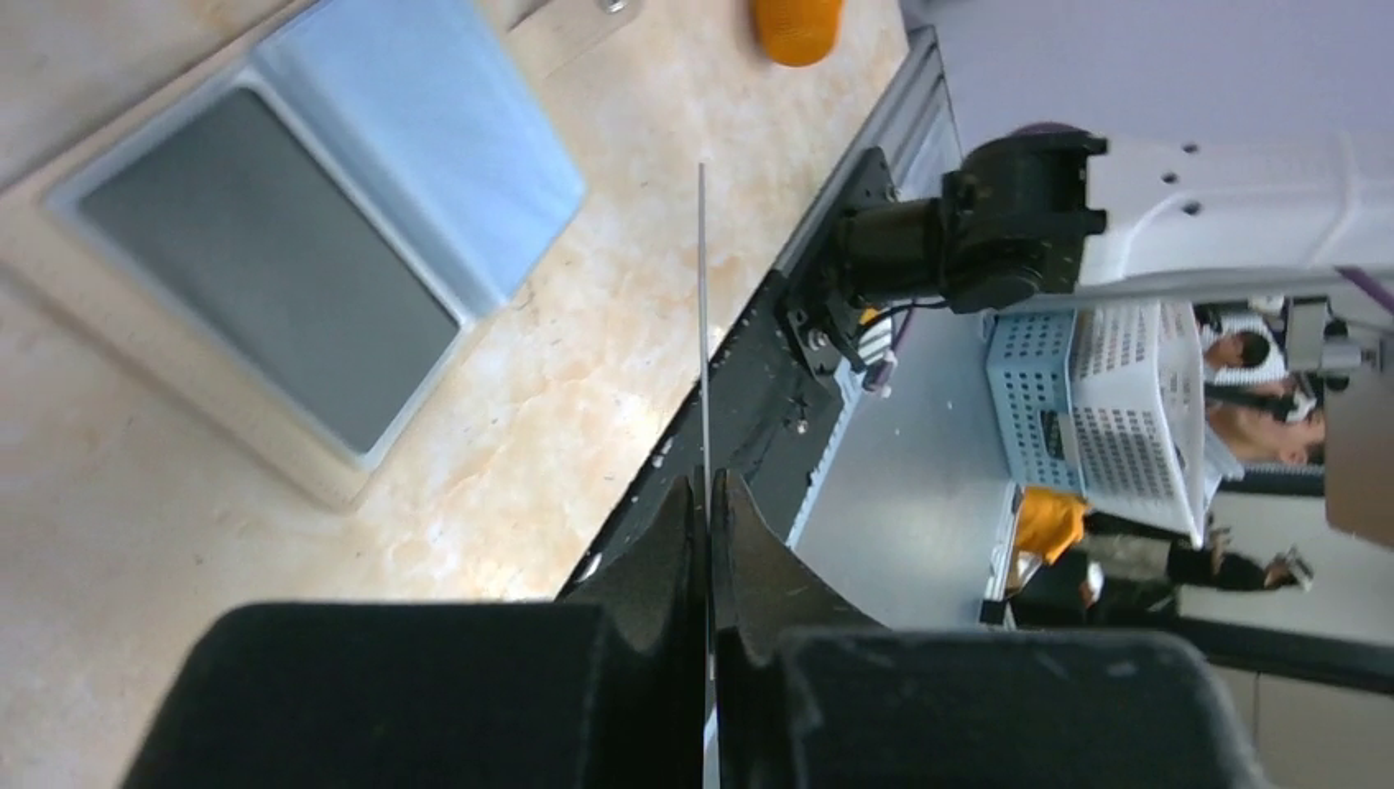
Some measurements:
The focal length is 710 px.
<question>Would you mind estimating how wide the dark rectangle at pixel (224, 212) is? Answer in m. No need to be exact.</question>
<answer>approximately 0.05 m</answer>
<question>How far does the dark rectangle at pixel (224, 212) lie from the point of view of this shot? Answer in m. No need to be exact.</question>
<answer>approximately 0.17 m</answer>
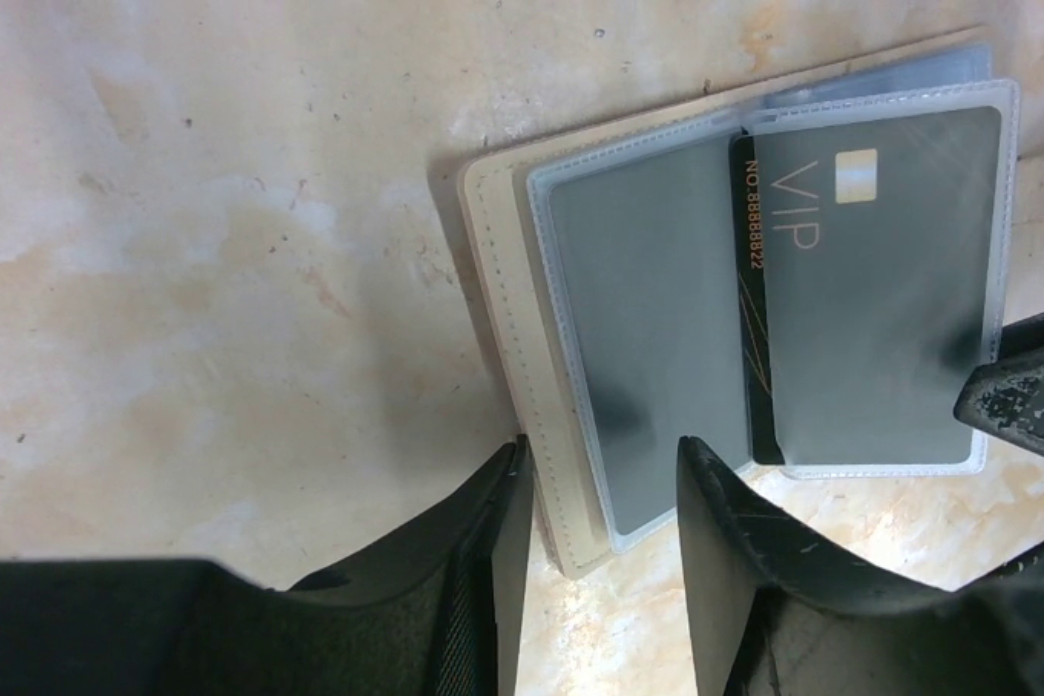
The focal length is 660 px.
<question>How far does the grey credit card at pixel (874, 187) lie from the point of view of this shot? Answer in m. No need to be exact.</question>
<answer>approximately 0.14 m</answer>
